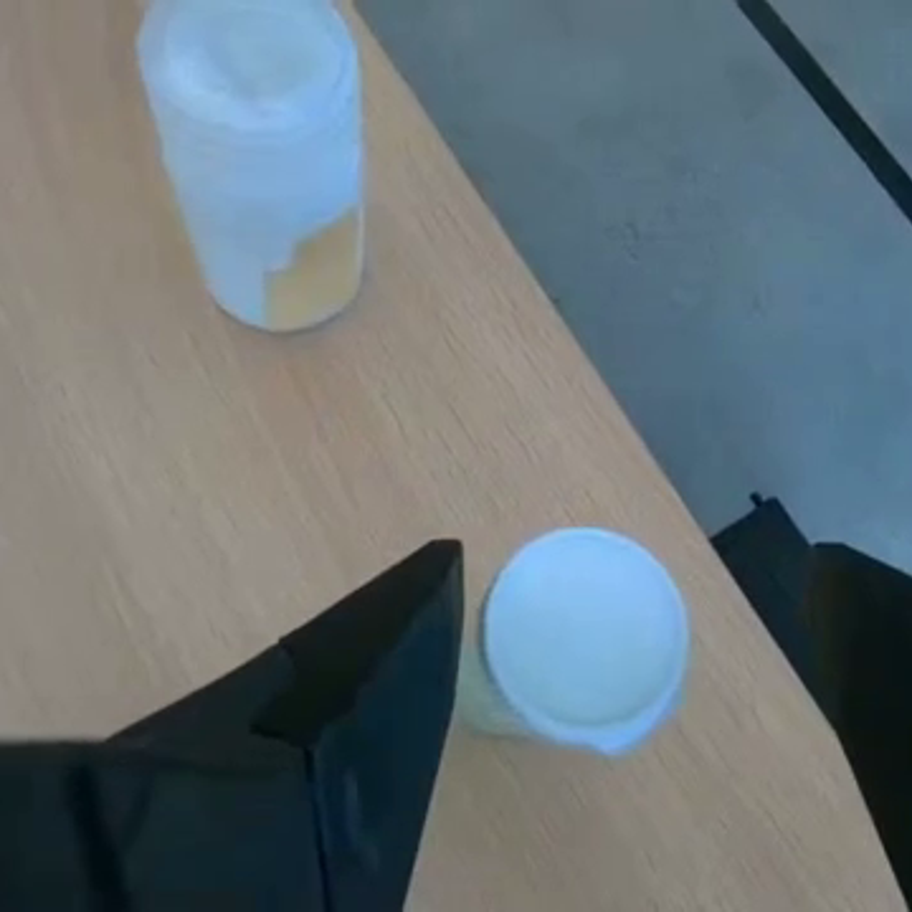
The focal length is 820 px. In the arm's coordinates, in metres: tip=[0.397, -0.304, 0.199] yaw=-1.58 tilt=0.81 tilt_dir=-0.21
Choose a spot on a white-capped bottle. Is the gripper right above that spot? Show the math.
White-capped bottle: pixel (581, 634)
Spot straight below the gripper: (641, 591)
Offset right in the picture ≈ -0.009 m
Offset up in the picture ≈ -0.008 m
Picture right, in the arm's axes = (cos(yaw), sin(yaw)) = (cos(-1.58), sin(-1.58)) = (-0.009, -1.000)
Picture up, in the arm's axes = (-sin(yaw), cos(yaw)) = (1.000, -0.009)
Move = offset right · picture right + offset up · picture up = -0.009 · (-0.009, -1.000) + (-0.008) · (1.000, -0.009) = (-0.008, 0.009) m
Goal = tip + move = (0.397, -0.304) + (-0.008, 0.009) = (0.389, -0.295) m
Distance to move = √((-0.008)² + 0.009²) = 0.012 m
Lined up (within 0.02 m)? 0.012 < 0.02, so yes
